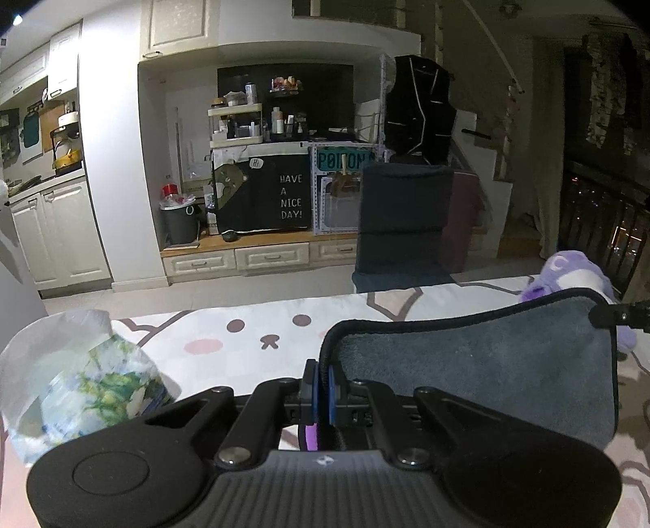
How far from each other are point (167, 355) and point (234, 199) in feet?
5.436

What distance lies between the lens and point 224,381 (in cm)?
30.9

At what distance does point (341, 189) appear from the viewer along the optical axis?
5.889 ft

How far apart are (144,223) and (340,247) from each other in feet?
4.288

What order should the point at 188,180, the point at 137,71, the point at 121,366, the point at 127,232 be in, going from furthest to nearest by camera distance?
the point at 188,180, the point at 127,232, the point at 137,71, the point at 121,366

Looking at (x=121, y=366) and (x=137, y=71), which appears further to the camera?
(x=137, y=71)

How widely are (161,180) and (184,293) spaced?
79.0 centimetres

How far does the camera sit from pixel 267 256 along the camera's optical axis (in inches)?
76.43

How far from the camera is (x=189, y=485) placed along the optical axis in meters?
0.046

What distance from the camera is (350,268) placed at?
2.072m

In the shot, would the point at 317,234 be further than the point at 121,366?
Yes

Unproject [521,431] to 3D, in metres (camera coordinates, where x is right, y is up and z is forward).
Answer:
(0.051, -0.035, 0.060)

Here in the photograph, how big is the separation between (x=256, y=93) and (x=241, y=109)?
0.498 feet

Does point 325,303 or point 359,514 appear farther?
point 325,303

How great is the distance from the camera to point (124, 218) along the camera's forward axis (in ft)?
5.206

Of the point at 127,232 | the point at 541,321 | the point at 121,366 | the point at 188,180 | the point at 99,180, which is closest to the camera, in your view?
the point at 541,321

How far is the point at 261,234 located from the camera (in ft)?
6.383

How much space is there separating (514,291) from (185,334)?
1.754 ft

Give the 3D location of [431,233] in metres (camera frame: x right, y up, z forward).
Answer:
(0.425, 0.250, 1.136)

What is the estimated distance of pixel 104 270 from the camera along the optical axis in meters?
1.752

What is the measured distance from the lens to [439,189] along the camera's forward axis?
1036 mm

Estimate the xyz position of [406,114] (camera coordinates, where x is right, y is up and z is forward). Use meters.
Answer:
(0.497, 1.093, 1.535)

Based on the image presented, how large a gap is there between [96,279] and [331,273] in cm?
173.8
